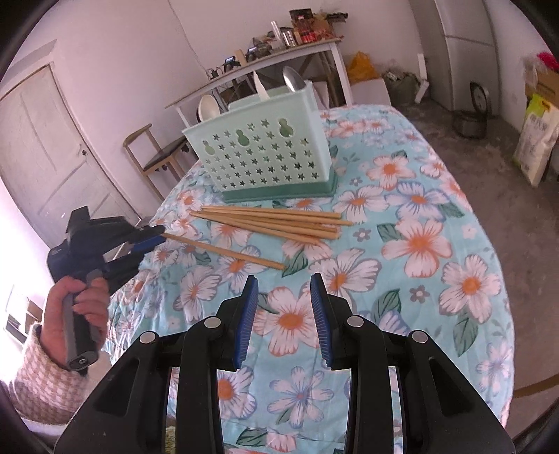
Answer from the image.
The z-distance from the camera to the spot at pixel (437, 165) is twenty-three centimetres.
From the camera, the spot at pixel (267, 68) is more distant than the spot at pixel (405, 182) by one hundred forty-six centimetres.
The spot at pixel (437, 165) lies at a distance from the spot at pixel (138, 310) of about forty-six centimetres.
